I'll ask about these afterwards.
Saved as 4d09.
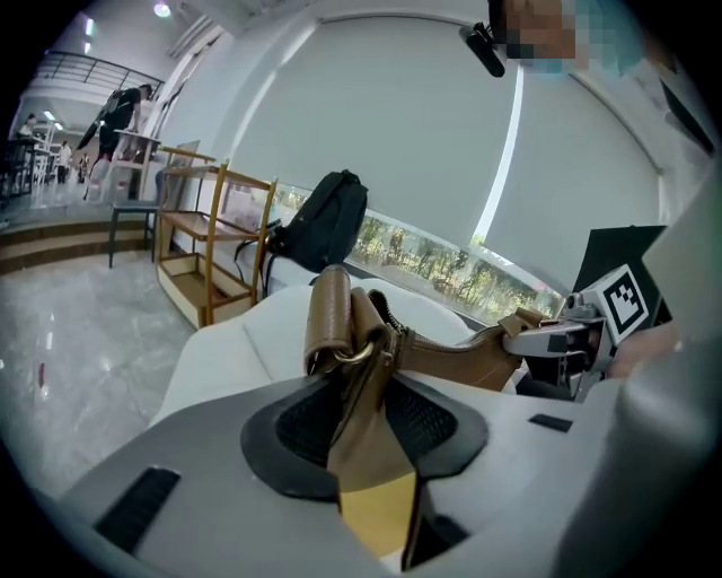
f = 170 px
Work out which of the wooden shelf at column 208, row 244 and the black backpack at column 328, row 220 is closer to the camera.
the wooden shelf

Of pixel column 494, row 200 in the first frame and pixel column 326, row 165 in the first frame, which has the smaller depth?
pixel column 494, row 200 in the first frame

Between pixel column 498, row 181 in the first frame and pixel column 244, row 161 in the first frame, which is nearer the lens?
pixel column 498, row 181 in the first frame

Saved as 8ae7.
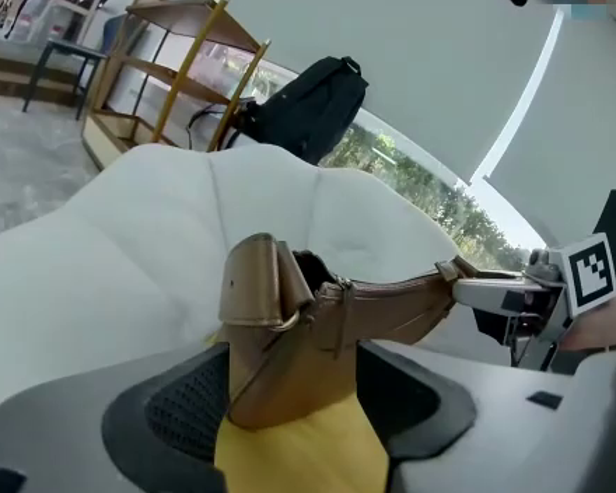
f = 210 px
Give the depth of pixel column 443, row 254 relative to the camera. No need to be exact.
50 cm

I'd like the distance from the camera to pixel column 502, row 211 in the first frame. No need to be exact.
63 cm

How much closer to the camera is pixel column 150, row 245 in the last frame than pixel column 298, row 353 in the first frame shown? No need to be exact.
18 cm

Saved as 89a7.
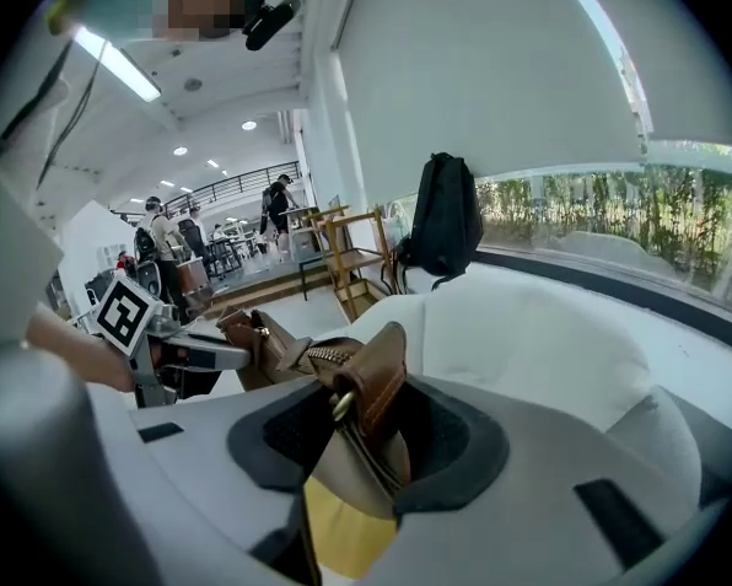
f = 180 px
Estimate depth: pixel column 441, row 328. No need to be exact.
41 cm

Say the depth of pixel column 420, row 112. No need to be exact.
62 cm

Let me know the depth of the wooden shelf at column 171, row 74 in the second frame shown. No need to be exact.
39 cm

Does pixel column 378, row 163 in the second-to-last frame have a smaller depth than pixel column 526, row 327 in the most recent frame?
no

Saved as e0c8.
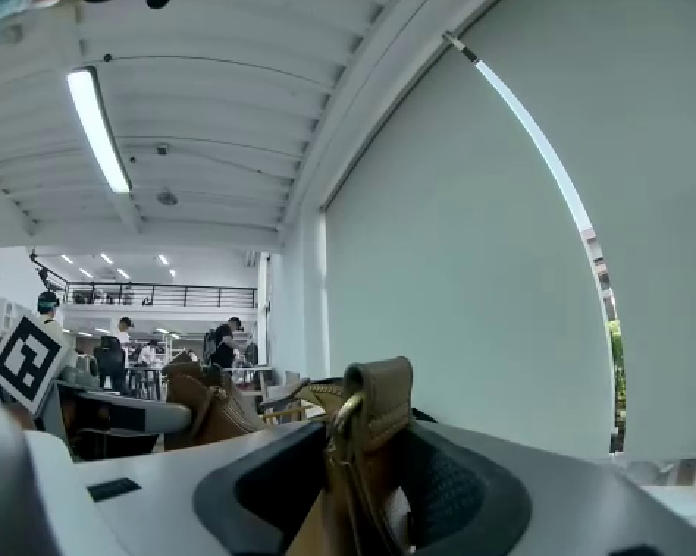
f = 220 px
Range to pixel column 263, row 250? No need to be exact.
304 cm

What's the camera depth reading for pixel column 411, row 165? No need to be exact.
107 cm

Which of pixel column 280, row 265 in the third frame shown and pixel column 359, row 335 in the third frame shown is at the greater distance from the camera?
pixel column 280, row 265 in the third frame shown

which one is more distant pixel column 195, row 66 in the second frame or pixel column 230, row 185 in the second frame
pixel column 195, row 66 in the second frame

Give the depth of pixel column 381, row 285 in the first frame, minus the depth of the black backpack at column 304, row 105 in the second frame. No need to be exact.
-15 cm

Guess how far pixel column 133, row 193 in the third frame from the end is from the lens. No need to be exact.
22 cm

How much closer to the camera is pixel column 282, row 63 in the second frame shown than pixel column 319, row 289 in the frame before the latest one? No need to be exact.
140 cm

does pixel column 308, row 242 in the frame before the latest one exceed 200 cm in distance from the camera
yes

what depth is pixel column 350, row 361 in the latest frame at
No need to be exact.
145 cm

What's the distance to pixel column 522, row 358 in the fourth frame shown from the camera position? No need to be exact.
51 cm

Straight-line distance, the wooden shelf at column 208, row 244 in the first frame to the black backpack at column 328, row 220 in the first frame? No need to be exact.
49 cm

